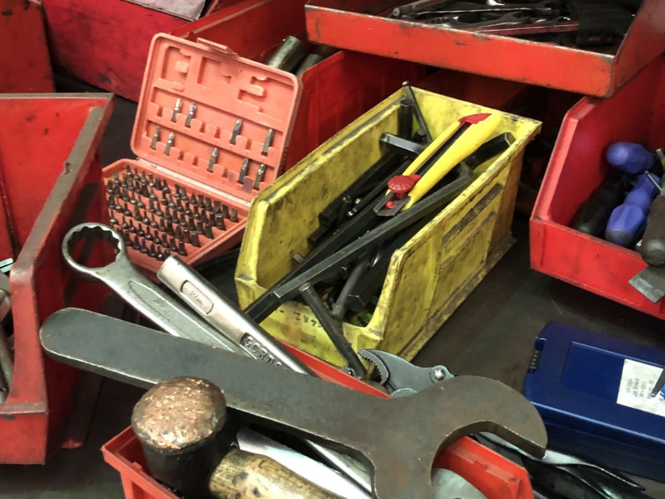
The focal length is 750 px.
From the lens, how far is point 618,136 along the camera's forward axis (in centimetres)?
97

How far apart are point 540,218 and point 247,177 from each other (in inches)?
15.6

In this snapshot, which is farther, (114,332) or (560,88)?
(560,88)

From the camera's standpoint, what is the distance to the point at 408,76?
1147 millimetres

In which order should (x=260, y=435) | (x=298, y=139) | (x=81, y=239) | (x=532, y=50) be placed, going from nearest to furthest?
(x=260, y=435) → (x=81, y=239) → (x=532, y=50) → (x=298, y=139)

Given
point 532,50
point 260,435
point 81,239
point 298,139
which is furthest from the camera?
point 298,139

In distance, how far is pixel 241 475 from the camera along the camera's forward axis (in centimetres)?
49

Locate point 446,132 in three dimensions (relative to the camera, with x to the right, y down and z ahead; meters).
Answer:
(0.14, -0.15, 0.93)

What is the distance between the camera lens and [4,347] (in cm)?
77

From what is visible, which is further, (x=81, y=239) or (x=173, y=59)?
(x=173, y=59)

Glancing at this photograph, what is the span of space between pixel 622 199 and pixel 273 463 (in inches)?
23.9

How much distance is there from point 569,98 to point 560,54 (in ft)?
0.89

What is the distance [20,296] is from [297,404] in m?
0.25

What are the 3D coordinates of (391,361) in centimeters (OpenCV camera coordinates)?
(5, 10, 70)

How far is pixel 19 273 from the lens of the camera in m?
0.60

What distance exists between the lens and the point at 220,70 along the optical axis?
3.30 ft

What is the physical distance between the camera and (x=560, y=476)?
0.67 m

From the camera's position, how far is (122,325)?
604 mm

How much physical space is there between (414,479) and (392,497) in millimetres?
21

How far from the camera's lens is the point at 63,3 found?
1.28 m

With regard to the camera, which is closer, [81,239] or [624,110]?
[81,239]

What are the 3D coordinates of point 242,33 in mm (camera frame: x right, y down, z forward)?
(-136, -327, 1114)

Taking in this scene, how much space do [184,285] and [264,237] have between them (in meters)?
0.15
